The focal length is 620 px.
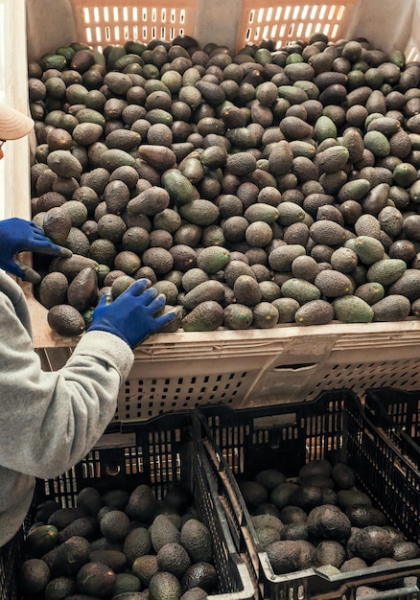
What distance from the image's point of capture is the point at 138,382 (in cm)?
225

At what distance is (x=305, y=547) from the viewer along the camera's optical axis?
6.46ft

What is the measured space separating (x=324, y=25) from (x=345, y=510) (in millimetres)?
2635

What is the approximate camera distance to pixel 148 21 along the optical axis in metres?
3.23

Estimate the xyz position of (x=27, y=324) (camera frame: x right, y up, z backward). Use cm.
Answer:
(-47, -6, -157)

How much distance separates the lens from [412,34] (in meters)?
3.30

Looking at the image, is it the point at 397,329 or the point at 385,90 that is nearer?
the point at 397,329

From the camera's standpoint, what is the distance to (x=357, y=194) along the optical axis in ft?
8.49

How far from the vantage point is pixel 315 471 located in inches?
91.2

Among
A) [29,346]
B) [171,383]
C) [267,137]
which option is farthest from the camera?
[267,137]

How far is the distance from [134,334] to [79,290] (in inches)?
11.5

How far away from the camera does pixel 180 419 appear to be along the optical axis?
2.26m

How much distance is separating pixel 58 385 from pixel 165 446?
956mm

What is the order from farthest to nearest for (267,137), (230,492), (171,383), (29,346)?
1. (267,137)
2. (171,383)
3. (230,492)
4. (29,346)

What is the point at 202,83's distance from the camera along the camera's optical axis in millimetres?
2877

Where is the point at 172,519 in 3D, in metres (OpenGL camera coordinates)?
(-0.13, -0.74, -2.08)

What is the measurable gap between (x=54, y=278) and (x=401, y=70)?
2210mm

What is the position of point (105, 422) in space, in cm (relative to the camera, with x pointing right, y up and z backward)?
(-26, -31, -155)

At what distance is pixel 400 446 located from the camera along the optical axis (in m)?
2.27

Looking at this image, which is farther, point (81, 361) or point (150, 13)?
point (150, 13)

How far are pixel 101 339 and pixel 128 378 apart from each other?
46 centimetres

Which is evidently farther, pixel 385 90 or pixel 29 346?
pixel 385 90

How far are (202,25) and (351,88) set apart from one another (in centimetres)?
86
